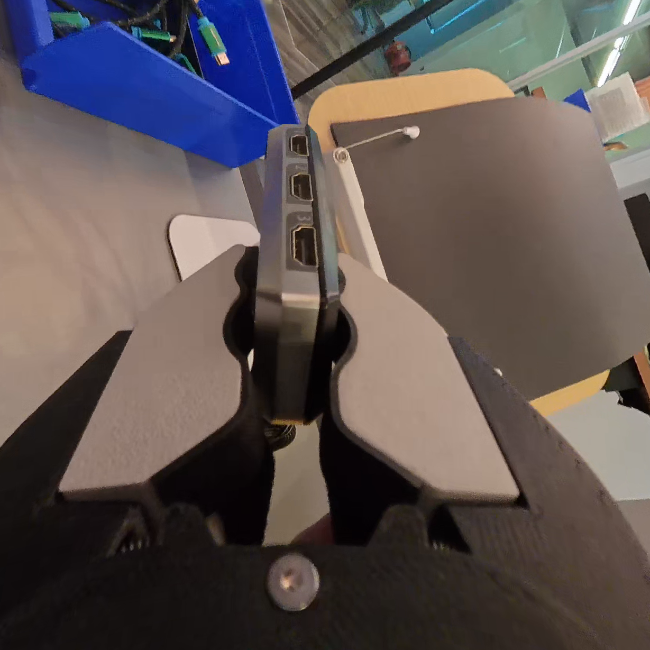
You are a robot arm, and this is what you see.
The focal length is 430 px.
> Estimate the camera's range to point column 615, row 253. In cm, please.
Estimated at 51 cm.
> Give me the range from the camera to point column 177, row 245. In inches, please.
16 in from the camera.
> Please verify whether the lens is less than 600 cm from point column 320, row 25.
Yes.
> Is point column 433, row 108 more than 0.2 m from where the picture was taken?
Yes.
